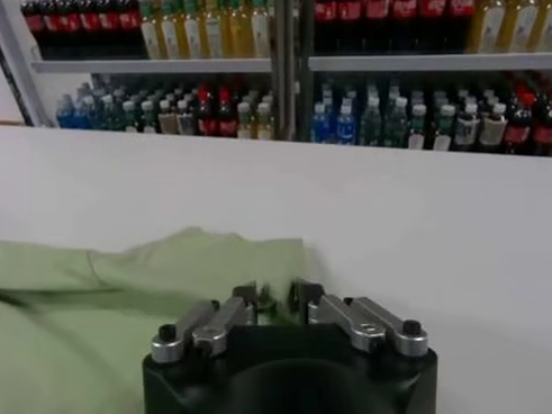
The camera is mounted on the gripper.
[request] How far back from pixel (69, 268) is pixel (155, 70) along the optical axis? No need to be exact.
[reply] Close to 90 cm.
[request] Pixel (173, 150) and pixel (97, 250): which one is nearer to the camera?
[reply] It's pixel (97, 250).
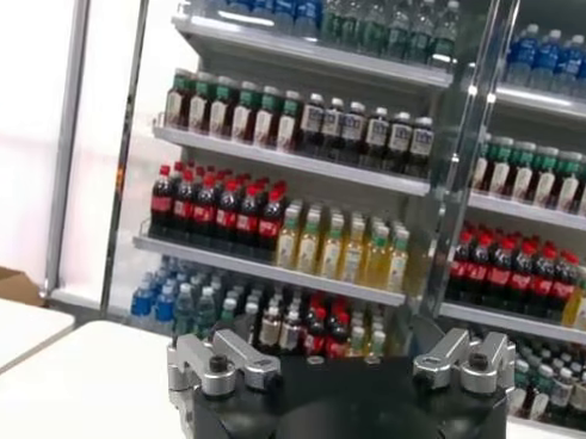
[request] How far back from pixel (480, 284) is pixel (69, 76) along the optical axis? No need to be exact.
[reply] Close to 61 cm.
[request] Pixel (543, 229) and pixel (493, 87): which one is nearer to the camera?
[reply] It's pixel (493, 87).
